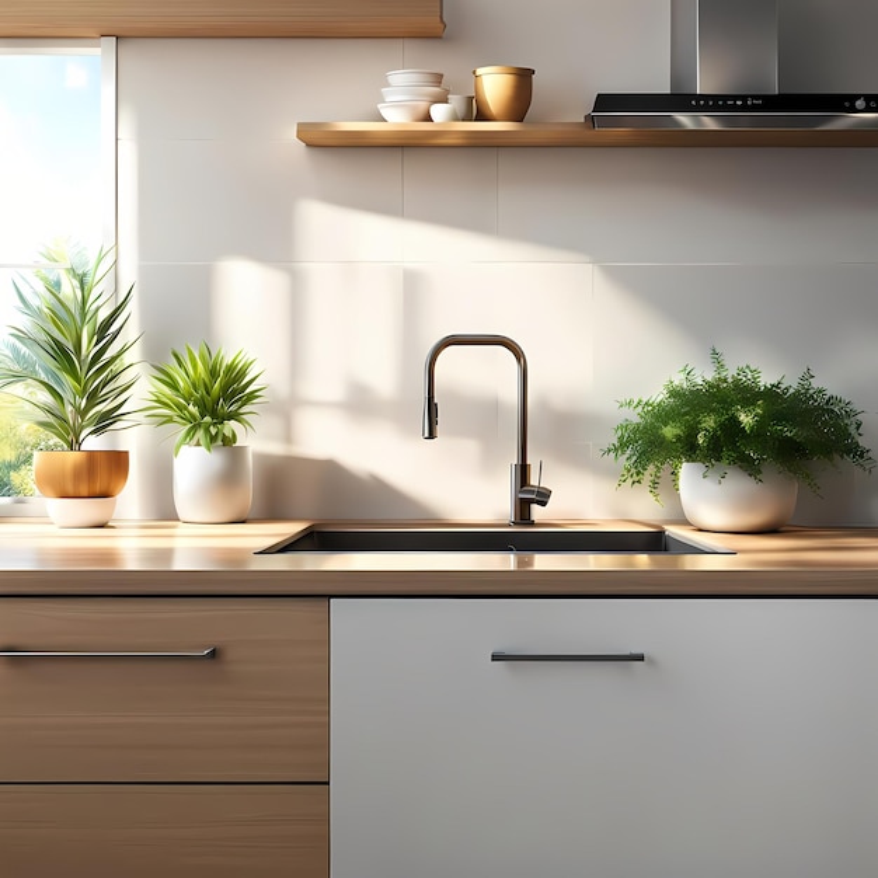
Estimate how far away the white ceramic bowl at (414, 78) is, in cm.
209.8
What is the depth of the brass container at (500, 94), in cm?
209.8
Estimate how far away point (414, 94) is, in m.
2.10
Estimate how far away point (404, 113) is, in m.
2.11
